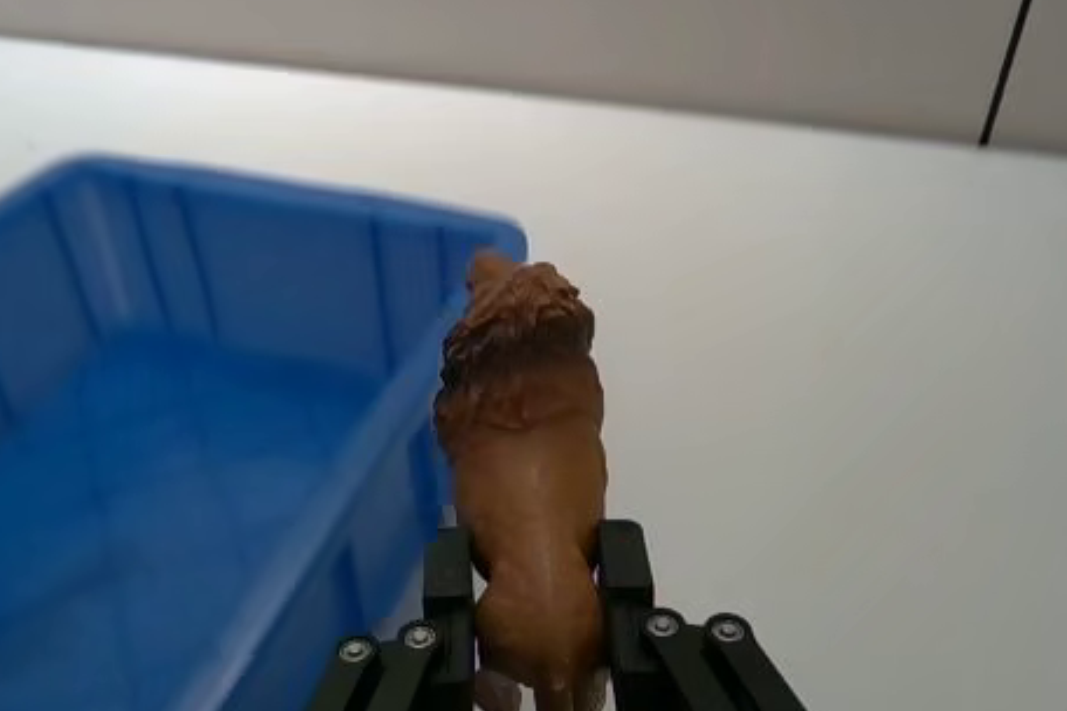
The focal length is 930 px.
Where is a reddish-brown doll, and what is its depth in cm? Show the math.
Position in the image: (522, 426)
Endpoints: (455, 502), (604, 493)
Size in the image = sqrt((604 - 455)^2 + (502 - 493)^2) = 149 px
Physical size: about 2.8 cm
Depth = focal length * physical size / size in the image = 930 * 2.8 / 149 = 17.5 cm
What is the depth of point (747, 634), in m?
0.143
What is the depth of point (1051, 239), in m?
0.407
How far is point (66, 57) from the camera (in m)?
0.593
